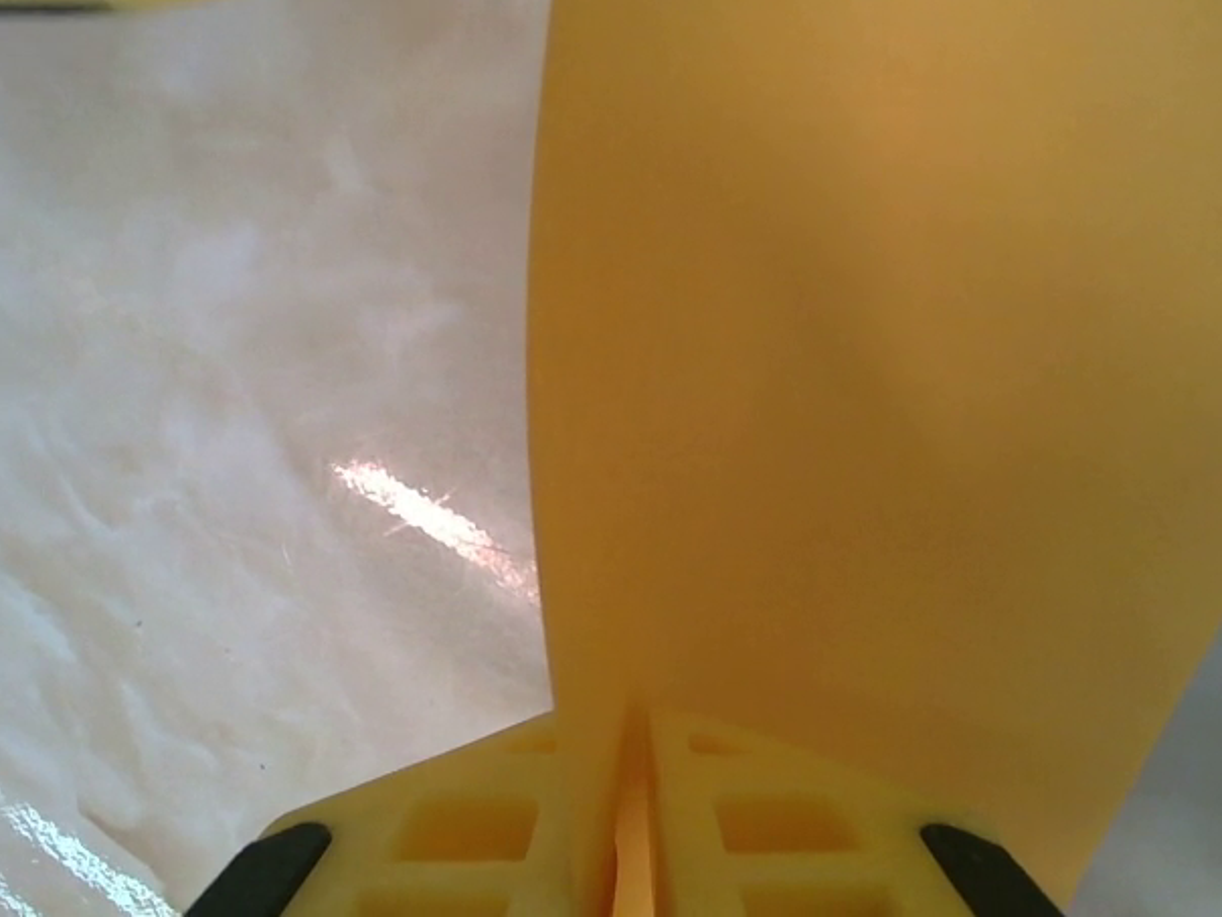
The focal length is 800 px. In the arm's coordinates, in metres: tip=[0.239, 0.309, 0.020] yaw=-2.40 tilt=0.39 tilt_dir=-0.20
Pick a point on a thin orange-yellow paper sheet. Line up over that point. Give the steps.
Thin orange-yellow paper sheet: at (899, 304)
Where the gripper would land: (646, 703)
Gap right in the picture ≈ 0.028 m
Gap up in the picture ≈ 0.050 m
Picture right, in the arm's axes = (cos(yaw), sin(yaw)) = (cos(-2.40), sin(-2.40)) = (-0.737, -0.675)
Picture up, in the arm's axes = (-sin(yaw), cos(yaw)) = (0.675, -0.737)
Move = gap right · picture right + gap up · picture up = 0.028 · (-0.737, -0.675) + 0.050 · (0.675, -0.737) = (0.013, -0.056) m
Goal = tip + move = (0.239, 0.309) + (0.013, -0.056) = (0.252, 0.253) m
Length of the move = √(0.013² + (-0.056)²) = 0.057 m
Lined up before moving (within 0.02 m)? 0.057 ≥ 0.02, so no
